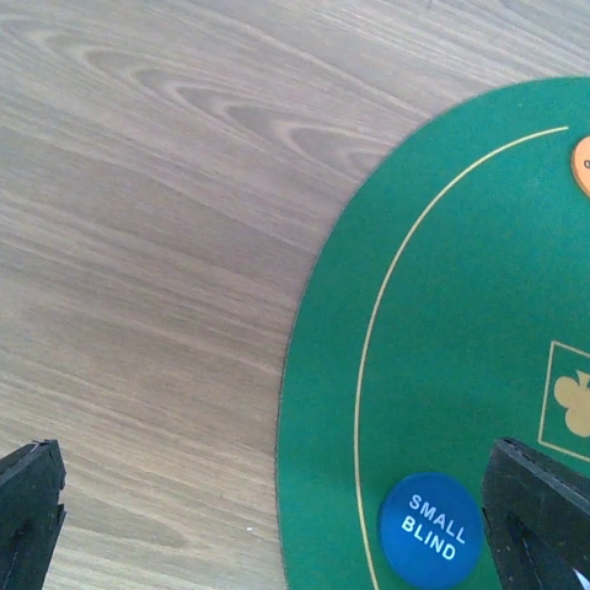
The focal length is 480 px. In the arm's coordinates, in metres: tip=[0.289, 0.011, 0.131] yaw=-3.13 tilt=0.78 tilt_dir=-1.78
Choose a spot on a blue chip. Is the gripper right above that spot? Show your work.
Blue chip: pixel (432, 535)
Going straight down, the gripper lands at: (212, 463)
Error right in the picture ~ 0.096 m
Error up in the picture ~ -0.032 m
Picture right, in the arm's axes = (cos(yaw), sin(yaw)) = (cos(-3.13), sin(-3.13)) = (-1.000, -0.012)
Picture up, in the arm's axes = (-sin(yaw), cos(yaw)) = (0.012, -1.000)
Move = error right * picture right + error up * picture up = 0.096 * (-1.000, -0.012) + (-0.032) * (0.012, -1.000) = (-0.096, 0.031) m
New position = tip + move = (0.289, 0.011) + (-0.096, 0.031) = (0.193, 0.042) m
Length of the move = sqrt((-0.096)**2 + 0.031**2) = 0.101 m
Lined up (within 0.02 m)? 0.101 >= 0.02, so no
